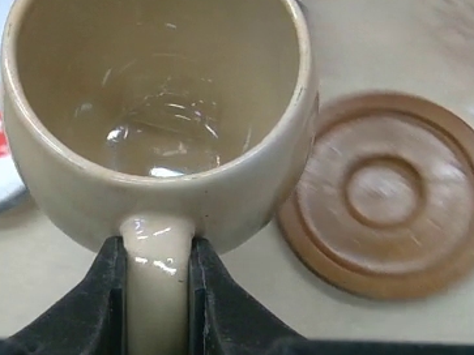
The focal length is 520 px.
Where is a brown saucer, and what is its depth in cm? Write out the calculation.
Location: (392, 214)
Opposite edges: (357, 293), (437, 104)
Apparent size = √((437 - 357)² + (293 - 104)²) = 205 px
Actual size ≈ 10.9 cm
Depth = focal length × actual size / apparent size = 520 × 10.9 / 205 = 27.6 cm
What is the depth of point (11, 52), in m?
0.134
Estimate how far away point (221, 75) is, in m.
0.183
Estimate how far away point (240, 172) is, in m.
0.127
